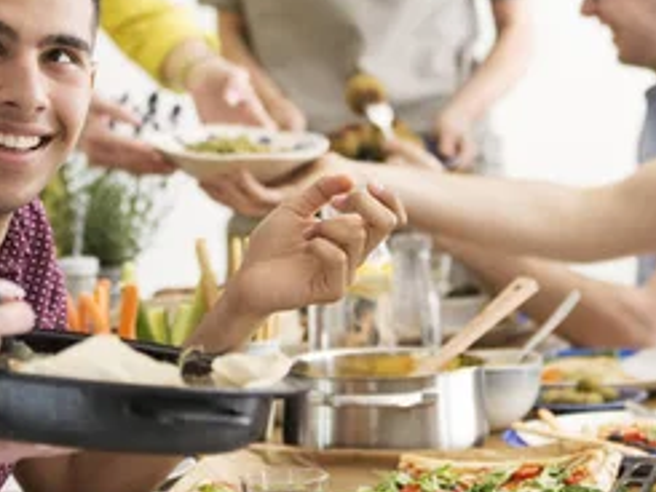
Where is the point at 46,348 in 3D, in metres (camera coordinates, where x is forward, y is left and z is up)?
(1.65, 0.22, -0.08)

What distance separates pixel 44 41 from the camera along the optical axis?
6.94 ft

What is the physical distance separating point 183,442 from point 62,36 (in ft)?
2.69

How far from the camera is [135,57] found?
4.25 metres

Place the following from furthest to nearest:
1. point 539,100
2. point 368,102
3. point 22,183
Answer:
point 539,100, point 368,102, point 22,183

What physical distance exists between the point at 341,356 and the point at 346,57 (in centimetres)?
233

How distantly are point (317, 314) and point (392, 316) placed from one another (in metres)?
0.22

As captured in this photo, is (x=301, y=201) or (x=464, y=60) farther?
(x=464, y=60)

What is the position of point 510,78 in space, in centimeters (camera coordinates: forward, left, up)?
(484, -42, 39)

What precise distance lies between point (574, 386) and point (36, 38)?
1.10 m

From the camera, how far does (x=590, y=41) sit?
694 cm

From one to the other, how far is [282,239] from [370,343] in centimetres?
85

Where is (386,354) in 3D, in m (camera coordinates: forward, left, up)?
(2.64, -0.07, -0.14)

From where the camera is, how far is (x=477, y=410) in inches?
97.9

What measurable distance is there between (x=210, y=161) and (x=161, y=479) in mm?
956

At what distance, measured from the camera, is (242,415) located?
142 centimetres

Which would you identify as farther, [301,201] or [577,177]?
[577,177]

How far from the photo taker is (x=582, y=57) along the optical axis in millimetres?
6944

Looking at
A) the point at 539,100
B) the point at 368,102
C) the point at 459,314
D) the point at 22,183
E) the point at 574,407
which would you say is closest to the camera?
the point at 22,183

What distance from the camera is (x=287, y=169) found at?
3238 mm

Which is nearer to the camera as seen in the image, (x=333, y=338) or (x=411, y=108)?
(x=333, y=338)

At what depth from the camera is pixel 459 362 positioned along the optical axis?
8.74ft

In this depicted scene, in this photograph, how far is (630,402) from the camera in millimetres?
2847
